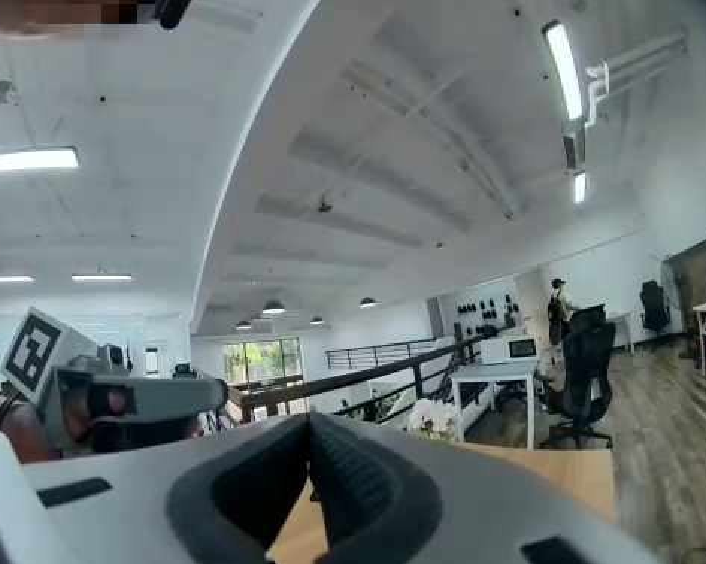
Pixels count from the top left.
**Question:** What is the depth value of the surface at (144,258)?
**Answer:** It's about 3.79 m away.

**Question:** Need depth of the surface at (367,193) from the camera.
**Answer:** 3.84 m from the camera.

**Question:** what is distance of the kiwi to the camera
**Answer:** There isn't a kiwi in this view.

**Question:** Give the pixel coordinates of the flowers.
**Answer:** (435,415)

